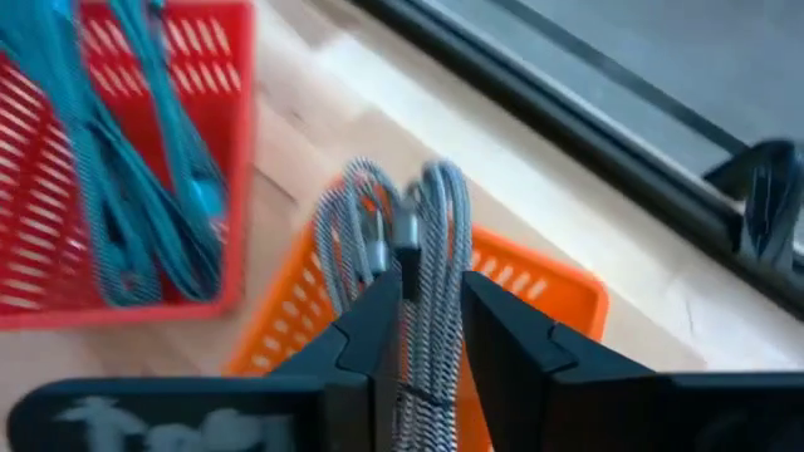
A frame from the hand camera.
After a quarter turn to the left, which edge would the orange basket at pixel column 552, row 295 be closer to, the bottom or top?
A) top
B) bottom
A) top
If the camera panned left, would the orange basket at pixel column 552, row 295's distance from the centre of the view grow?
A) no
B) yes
B) yes
